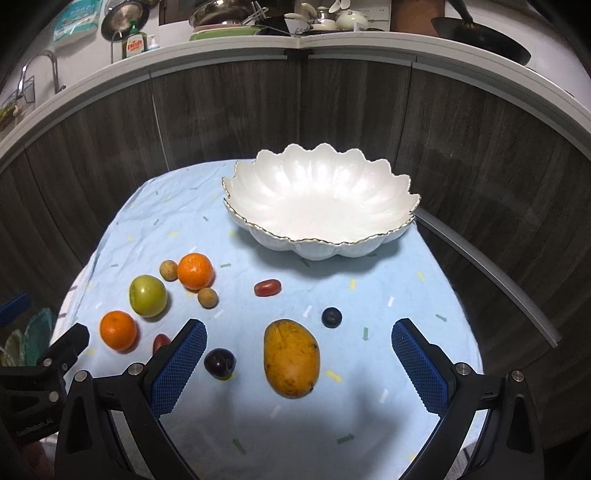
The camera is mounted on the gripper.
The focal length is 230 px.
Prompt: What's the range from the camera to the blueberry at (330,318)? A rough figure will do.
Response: About 22 cm.

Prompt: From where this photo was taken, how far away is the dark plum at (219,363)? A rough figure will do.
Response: About 17 cm.

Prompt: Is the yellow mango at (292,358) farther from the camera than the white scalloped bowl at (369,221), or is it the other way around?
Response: The white scalloped bowl.

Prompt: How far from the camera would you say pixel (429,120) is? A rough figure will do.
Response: About 34 cm.

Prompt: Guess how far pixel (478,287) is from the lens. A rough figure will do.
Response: About 40 cm.

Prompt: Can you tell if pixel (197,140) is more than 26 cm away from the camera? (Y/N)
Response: Y.

